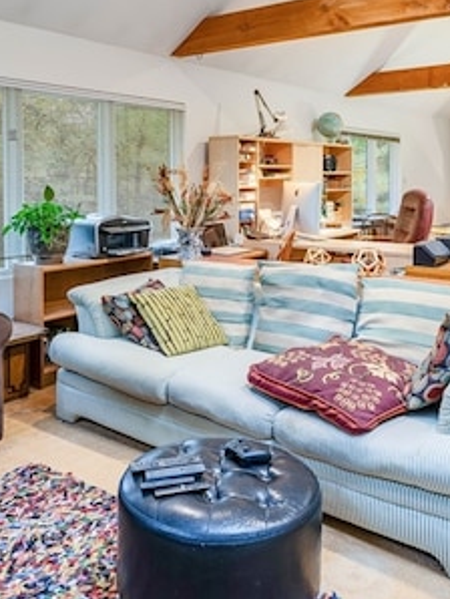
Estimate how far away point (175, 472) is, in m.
1.83
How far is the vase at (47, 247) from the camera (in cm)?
398.2
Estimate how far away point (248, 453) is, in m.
1.94
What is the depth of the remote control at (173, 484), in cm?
178.8
